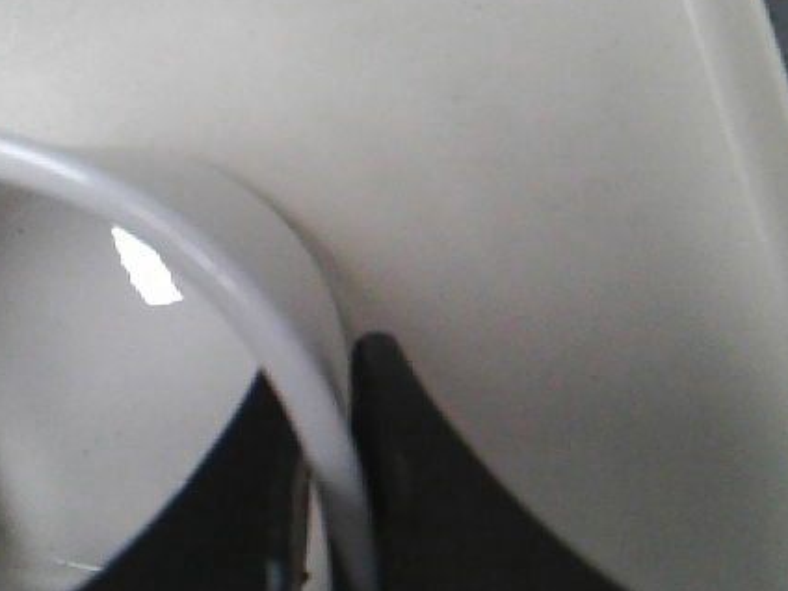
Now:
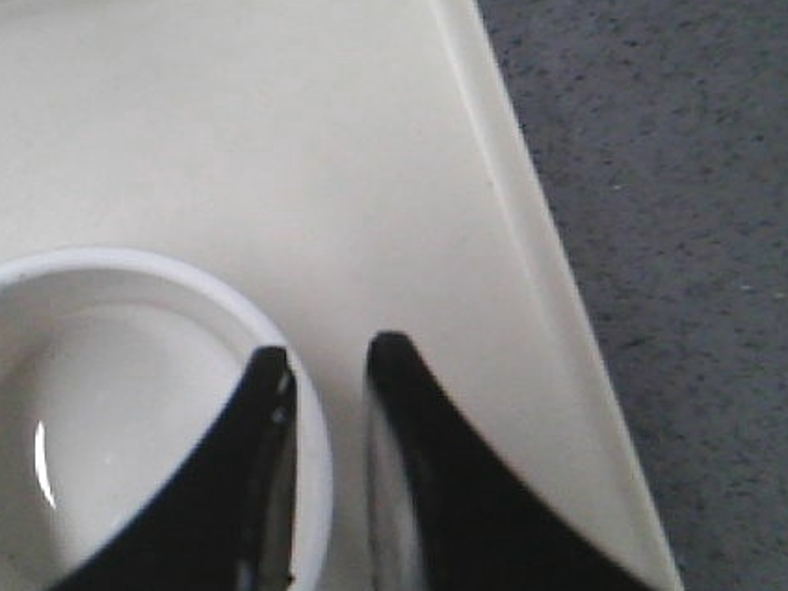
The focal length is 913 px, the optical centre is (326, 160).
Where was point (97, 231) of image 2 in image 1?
[67, 28]
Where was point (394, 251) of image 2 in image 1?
[512, 60]
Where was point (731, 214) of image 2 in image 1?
out of view
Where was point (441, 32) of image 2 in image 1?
out of view
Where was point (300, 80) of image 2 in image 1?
out of view
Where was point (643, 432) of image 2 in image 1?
out of view
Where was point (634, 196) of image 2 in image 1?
out of view
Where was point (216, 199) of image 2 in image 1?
out of view
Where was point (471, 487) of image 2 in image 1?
on the gripper
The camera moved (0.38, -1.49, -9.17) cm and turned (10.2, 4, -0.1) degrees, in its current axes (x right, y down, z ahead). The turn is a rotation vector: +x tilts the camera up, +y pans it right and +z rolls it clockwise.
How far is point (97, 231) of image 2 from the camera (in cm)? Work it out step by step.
Match in image 1: (67, 28)
Lens distortion: small
With the camera's turn undone = (67, 28) rotated by (-10.2, -4, 0.1) degrees = (0, 190)
Disparity in x = 0 − 97 = -97 px
Pixels from centre = 0 − 326 = -326 px
Depth = (focal length × move right − pixels from centre × move ahead) / disparity = (913 × 0.38 − (-326) × (-9.17)) / (-97) = (346.94 − 2989.42) / (-97) = -2642.48 / (-97) = 27.2 cm
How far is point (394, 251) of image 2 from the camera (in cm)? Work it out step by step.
Match in image 1: (512, 60)
Lens distortion: small
With the camera's turn undone = (512, 60) rotated by (-10.2, -4, 0.1) degrees = (446, 224)
Disparity in x = 446 − 394 = 52 px
Pixels from centre = 446 − 326 = 120 px
Depth = (focal length × move right − pixels from centre × move ahead) / disparity = (913 × 0.38 − 120 × (-9.17)) / 52 = (346.94 − (-1100.4)) / 52 = 1447.34 / 52 = 27.8 cm
